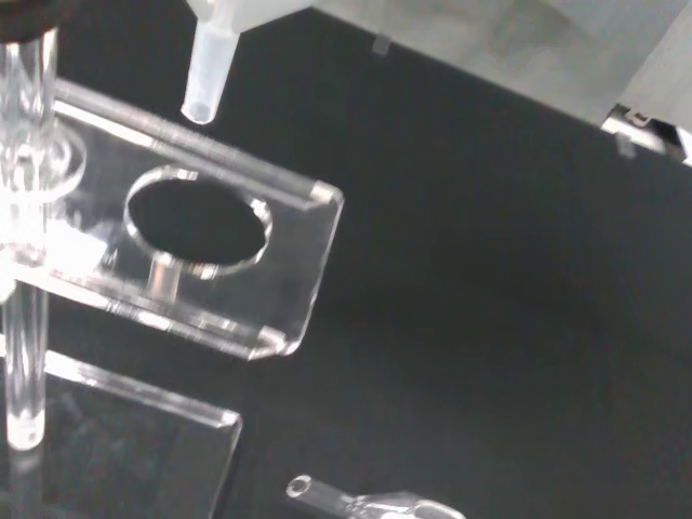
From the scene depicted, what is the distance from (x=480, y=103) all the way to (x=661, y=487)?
0.440 metres

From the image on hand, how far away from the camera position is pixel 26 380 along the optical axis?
288 millimetres

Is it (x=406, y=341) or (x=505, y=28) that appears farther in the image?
(x=505, y=28)

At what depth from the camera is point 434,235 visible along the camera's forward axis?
0.552 metres

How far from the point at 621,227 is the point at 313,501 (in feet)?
1.474

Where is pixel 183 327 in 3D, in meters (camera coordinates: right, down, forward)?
(-0.048, 0.019, 0.191)

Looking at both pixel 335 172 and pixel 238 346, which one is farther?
pixel 335 172

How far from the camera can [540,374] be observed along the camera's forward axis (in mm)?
485

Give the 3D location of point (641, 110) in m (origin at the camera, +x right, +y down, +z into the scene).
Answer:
(1.004, -0.515, 2.287)

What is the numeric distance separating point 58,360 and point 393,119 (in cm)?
40.3

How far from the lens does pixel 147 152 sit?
22.2 centimetres

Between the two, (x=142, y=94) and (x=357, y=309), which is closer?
(x=357, y=309)

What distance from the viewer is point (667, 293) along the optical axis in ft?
2.006

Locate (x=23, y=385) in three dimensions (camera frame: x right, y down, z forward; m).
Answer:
(-0.141, 0.054, 0.290)

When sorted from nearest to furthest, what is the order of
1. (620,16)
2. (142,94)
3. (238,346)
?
1. (238,346)
2. (142,94)
3. (620,16)

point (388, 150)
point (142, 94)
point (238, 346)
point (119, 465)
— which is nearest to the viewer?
point (238, 346)

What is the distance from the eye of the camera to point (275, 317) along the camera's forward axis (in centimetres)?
19.6

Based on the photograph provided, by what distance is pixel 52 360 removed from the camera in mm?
362

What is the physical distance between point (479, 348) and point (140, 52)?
0.389 meters

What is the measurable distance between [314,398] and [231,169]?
210 mm

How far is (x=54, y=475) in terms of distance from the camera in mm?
323

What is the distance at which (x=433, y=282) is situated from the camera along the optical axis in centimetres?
51.2

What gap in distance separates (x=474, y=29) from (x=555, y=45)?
0.460ft
